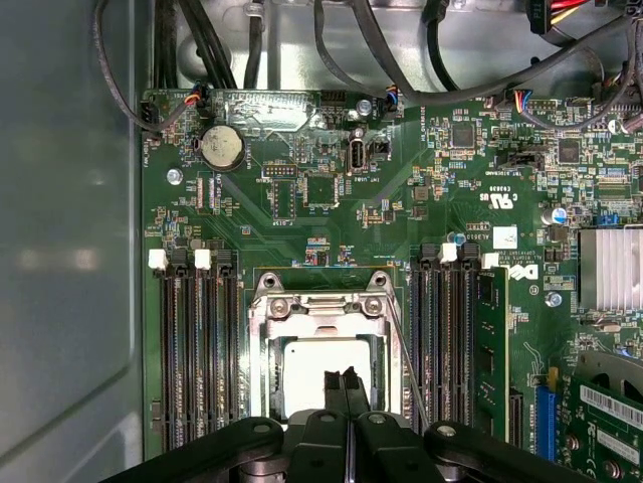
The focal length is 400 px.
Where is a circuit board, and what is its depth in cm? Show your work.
Location: (340, 191)
Edge pixels: (144, 274), (578, 274)
Size in the image = 578 - 144 = 434 px
Real size: about 22.3 cm
Depth = focal length * real size / size in the image = 400 * 22.3 / 434 = 20.6 cm
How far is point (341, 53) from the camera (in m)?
0.216
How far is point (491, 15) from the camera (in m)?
0.221
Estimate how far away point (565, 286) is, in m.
0.209
